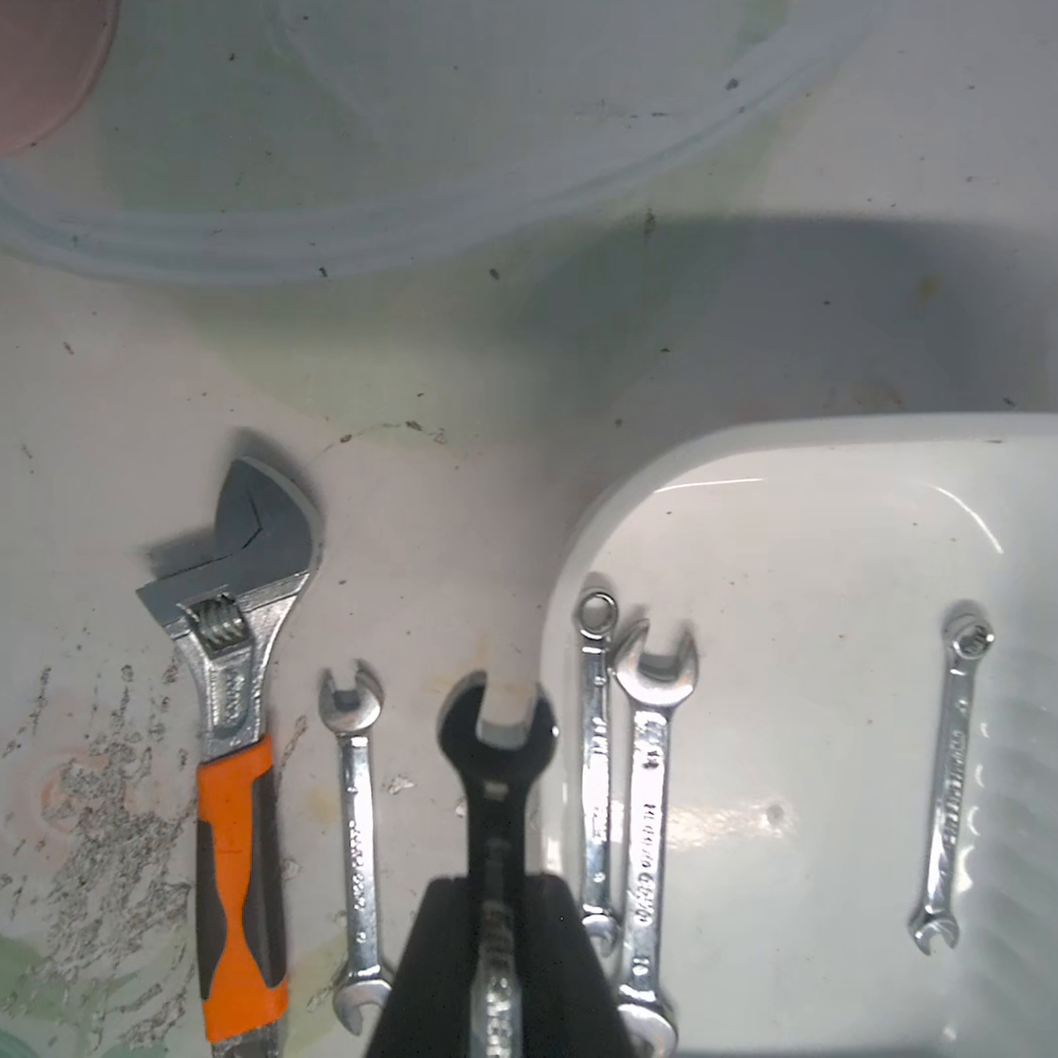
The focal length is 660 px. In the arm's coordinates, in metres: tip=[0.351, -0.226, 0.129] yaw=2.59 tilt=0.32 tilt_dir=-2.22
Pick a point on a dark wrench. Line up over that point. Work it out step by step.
Dark wrench: pixel (495, 758)
Going straight down, the gripper lands at: (483, 617)
Offset right in the picture ~ 0.001 m
Offset up in the picture ~ 0.018 m (as if seen from straight overhead; perspective puts the point's pixel below the landing spot)
Picture right, in the arm's axes = (cos(yaw), sin(yaw)) = (cos(2.59), sin(2.59)) = (-0.852, 0.524)
Picture up, in the arm's axes = (-sin(yaw), cos(yaw)) = (-0.524, -0.852)
Move = offset right * picture right + offset up * picture up = 0.001 * (-0.852, 0.524) + 0.018 * (-0.524, -0.852) = (-0.010, -0.015) m
New position = tip + move = (0.351, -0.226) + (-0.010, -0.015) = (0.341, -0.241) m
Length of the move = sqrt((-0.010)**2 + (-0.015)**2) = 0.018 m
Already lined up (within 0.02 m)? 0.018 < 0.02, so yes
